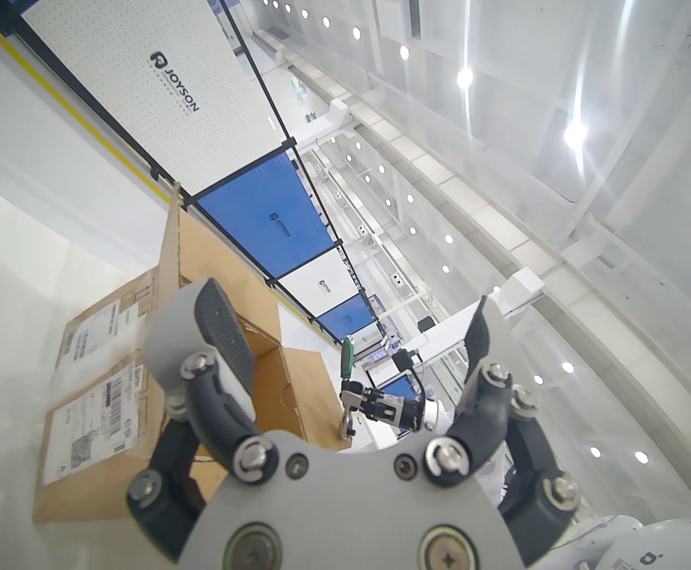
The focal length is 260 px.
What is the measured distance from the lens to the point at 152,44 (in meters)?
1.46

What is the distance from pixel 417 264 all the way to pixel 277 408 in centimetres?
764.8

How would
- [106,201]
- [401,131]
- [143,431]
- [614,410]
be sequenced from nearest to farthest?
1. [143,431]
2. [106,201]
3. [614,410]
4. [401,131]

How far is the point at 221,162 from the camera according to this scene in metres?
2.15

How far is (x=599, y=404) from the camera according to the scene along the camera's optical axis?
4438 millimetres

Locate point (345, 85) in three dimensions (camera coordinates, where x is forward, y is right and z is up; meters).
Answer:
(7.225, -0.205, 5.757)

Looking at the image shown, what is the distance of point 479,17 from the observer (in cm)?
373.7

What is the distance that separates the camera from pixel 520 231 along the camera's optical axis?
507.8 centimetres

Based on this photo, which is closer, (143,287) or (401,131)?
(143,287)

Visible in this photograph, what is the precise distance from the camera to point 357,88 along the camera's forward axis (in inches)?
278.42

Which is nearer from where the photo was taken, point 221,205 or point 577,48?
point 221,205

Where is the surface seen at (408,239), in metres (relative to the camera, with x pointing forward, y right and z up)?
(8.018, 1.776, 1.407)

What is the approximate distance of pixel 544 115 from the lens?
3839mm

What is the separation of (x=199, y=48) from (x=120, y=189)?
105.9 cm

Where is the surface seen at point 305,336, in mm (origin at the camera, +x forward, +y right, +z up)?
(3964, -712, -783)

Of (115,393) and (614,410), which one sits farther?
(614,410)

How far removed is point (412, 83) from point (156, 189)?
19.811 feet

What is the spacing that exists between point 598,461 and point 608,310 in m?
3.63

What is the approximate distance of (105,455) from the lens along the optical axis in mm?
201

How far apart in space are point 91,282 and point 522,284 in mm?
5501

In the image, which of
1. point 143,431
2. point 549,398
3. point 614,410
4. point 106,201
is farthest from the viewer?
point 549,398

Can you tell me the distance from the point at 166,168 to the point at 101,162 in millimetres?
489

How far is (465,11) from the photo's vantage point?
377.1cm
